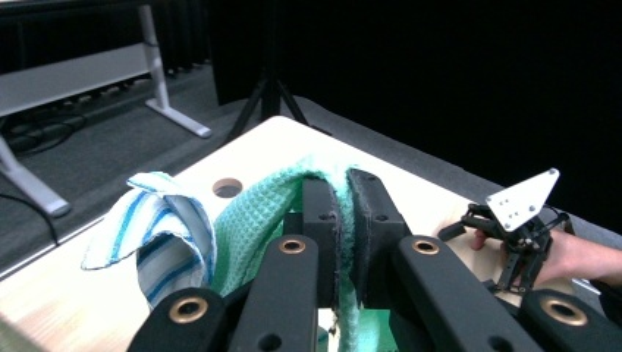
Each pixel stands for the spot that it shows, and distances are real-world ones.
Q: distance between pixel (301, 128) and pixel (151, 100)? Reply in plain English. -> 5.2 ft or so.
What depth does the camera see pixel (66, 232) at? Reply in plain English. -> The depth is 4.0 ft.
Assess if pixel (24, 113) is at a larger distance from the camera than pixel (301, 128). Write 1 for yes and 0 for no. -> 1
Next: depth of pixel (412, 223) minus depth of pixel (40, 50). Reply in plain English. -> About -3.1 ft.
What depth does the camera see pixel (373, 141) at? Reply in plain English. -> Roughly 6.0 ft.
